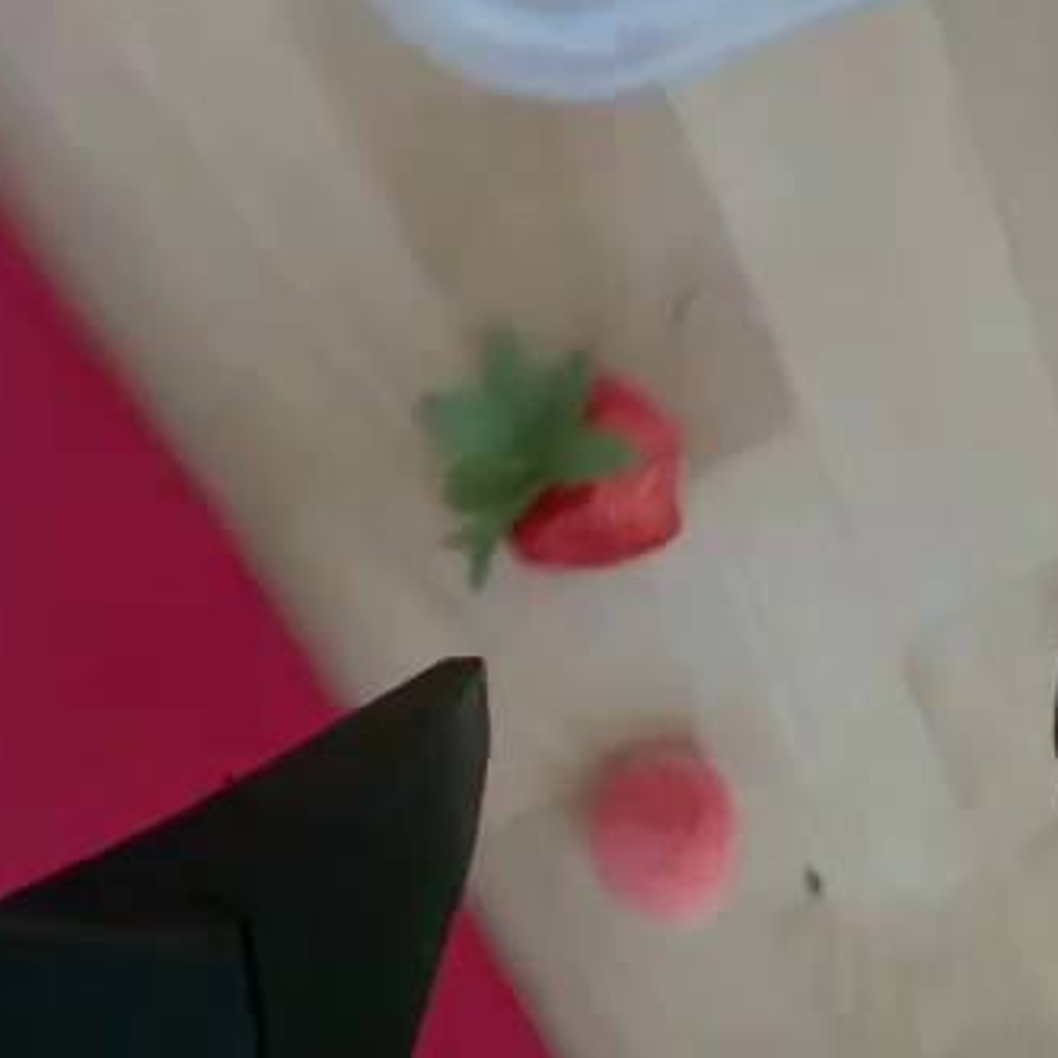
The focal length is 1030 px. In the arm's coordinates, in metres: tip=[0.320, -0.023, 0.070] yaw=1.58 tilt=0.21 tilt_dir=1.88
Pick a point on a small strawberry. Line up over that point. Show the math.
Small strawberry: pixel (556, 438)
Spot straight below the gripper: (667, 540)
Offset right in the picture ≈ -0.016 m
Offset up in the picture ≈ 0.016 m
Picture right, in the arm's axes = (cos(yaw), sin(yaw)) = (cos(1.58), sin(1.58)) = (-0.009, 1.000)
Picture up, in the arm's axes = (-sin(yaw), cos(yaw)) = (-1.000, -0.009)
Move = offset right × picture right + offset up × picture up = -0.016 × (-0.009, 1.000) + 0.016 × (-1.000, -0.009) = (-0.016, -0.016) m
Target = tip + move = (0.320, -0.023) + (-0.016, -0.016) = (0.304, -0.039) m
Length of the move = √((-0.016)² + (-0.016)²) = 0.023 m
Already lined up (within 0.02 m)? 0.023 ≥ 0.02, so no
